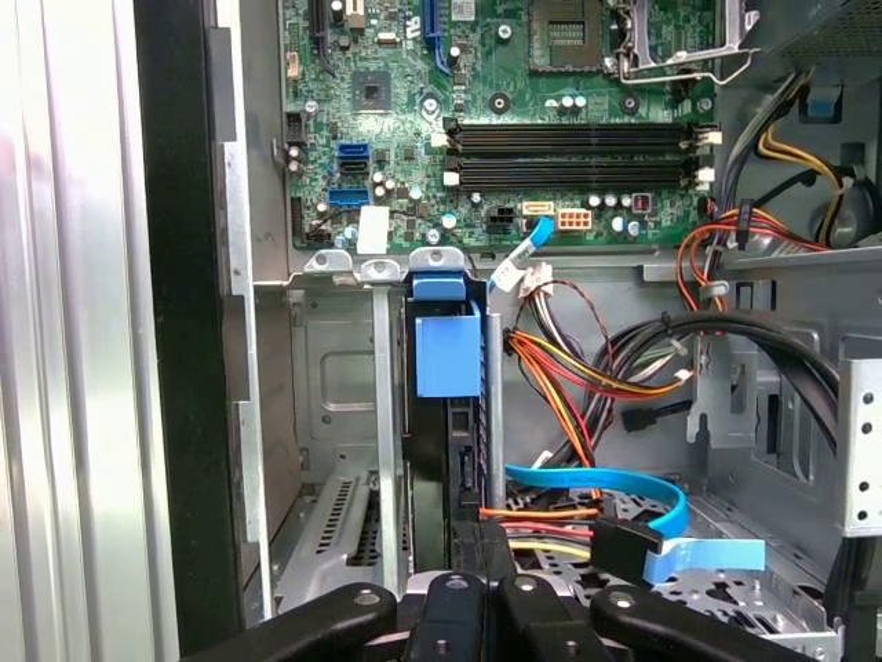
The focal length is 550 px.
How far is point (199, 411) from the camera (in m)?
0.16
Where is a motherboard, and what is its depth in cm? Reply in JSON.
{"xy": [476, 117], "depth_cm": 30.7}
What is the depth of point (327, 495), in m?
0.30
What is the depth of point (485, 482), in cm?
19.0
